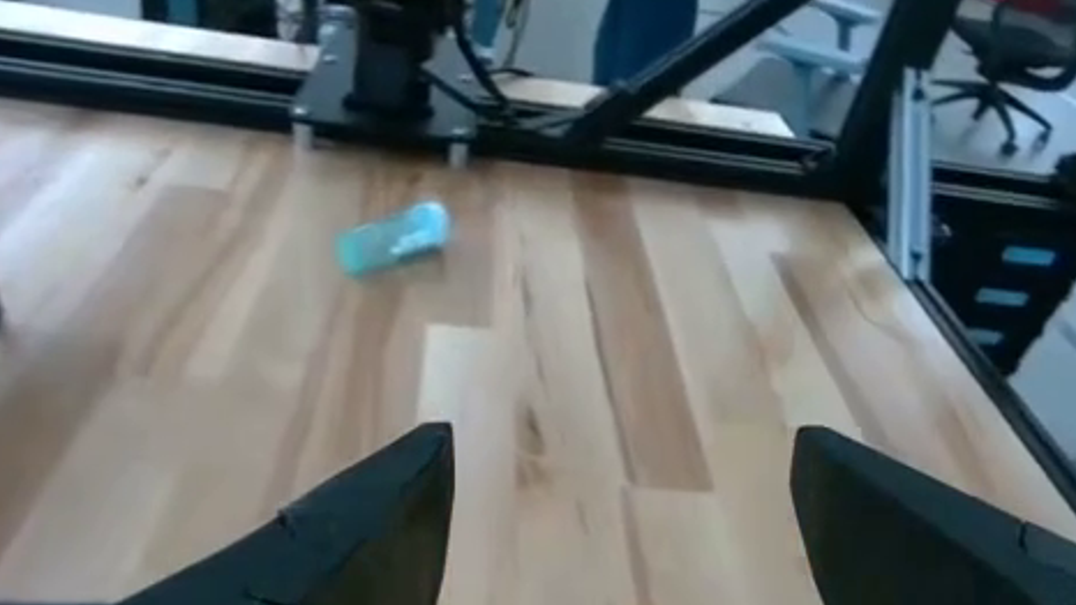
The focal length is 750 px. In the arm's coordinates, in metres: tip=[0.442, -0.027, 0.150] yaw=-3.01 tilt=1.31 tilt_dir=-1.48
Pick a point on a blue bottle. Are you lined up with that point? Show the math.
Blue bottle: pixel (405, 236)
Going straight down, the gripper lands: below the picture
Error right in the picture: about -0.083 m
Error up in the picture: about 0.294 m
Picture right, in the arm's axes = (cos(yaw), sin(yaw)) = (cos(-3.01), sin(-3.01)) = (-0.991, -0.131)
Picture up, in the arm's axes = (-sin(yaw), cos(yaw)) = (0.131, -0.991)
Move = error right * picture right + error up * picture up = -0.083 * (-0.991, -0.131) + 0.294 * (0.131, -0.991) = (0.121, -0.280) m
Goal = tip + move = (0.442, -0.027) + (0.121, -0.280) = (0.563, -0.307) m
Distance to move = sqrt(0.121^2 + (-0.280)^2) = 0.305 m
Lined up (within 0.02 m)? 0.305 >= 0.02, so no
